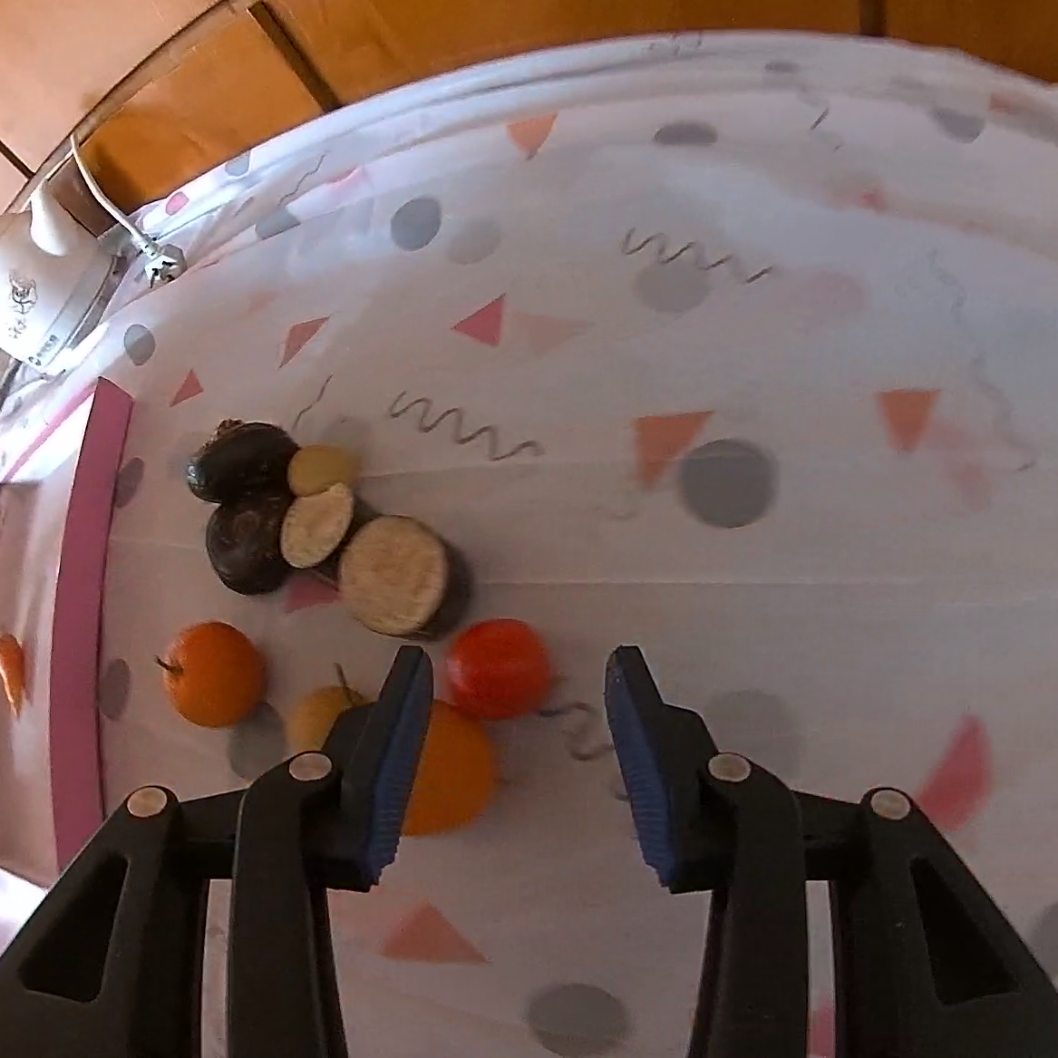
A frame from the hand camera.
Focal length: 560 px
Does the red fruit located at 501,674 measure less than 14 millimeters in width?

No.

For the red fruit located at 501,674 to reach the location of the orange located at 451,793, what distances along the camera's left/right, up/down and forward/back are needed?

Left: 13 millimeters; down: 28 millimeters; back: 14 millimeters.

